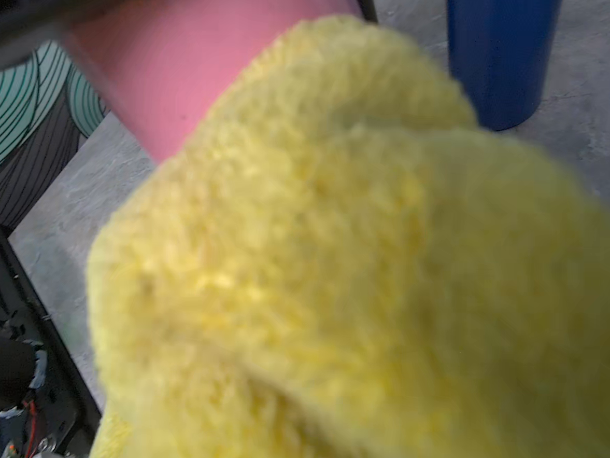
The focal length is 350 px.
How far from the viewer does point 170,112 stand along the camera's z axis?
0.203 ft

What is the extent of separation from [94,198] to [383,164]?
0.52 meters

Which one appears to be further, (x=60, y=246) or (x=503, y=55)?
(x=60, y=246)

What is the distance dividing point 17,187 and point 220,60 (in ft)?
2.23

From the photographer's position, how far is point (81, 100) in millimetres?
565

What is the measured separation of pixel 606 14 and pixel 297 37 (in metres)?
0.38

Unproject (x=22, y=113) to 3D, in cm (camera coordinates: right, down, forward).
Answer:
(-46.3, -17.5, 50.5)

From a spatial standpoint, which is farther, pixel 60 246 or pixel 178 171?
pixel 60 246

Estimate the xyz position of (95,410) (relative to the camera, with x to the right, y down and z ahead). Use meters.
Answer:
(-0.202, 0.162, 0.321)

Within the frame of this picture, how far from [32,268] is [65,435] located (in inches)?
9.65

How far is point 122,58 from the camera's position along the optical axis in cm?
5.8

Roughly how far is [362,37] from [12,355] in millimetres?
436

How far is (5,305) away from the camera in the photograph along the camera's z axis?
0.42 metres

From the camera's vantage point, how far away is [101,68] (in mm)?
60

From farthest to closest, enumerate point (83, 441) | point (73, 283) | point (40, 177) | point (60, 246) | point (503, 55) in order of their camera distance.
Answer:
1. point (40, 177)
2. point (60, 246)
3. point (73, 283)
4. point (83, 441)
5. point (503, 55)

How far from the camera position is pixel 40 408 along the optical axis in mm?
329

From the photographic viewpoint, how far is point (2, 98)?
477mm

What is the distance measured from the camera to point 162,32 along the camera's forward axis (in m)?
0.06

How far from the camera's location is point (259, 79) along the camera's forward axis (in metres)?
0.06

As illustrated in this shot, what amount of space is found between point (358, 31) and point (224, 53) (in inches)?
0.97

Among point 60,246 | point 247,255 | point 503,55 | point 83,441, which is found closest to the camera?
point 247,255

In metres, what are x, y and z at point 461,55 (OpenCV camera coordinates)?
(0.109, -0.116, 0.257)

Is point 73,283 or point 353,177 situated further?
point 73,283
